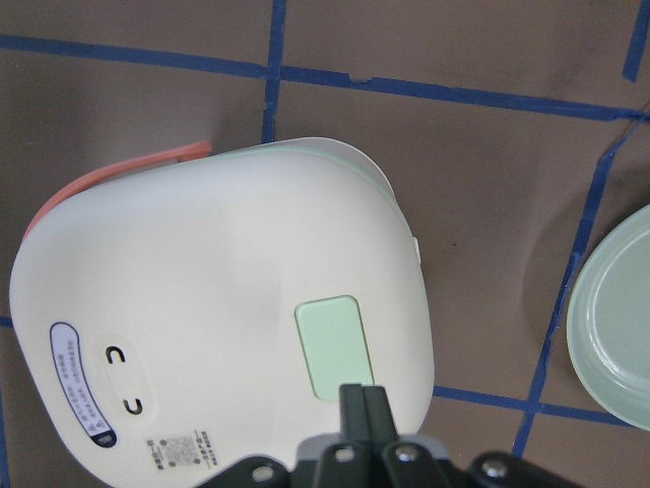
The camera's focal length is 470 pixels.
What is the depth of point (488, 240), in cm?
35.9
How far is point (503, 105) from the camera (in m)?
0.331
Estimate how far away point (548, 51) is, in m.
0.319
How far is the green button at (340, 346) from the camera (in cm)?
19.0
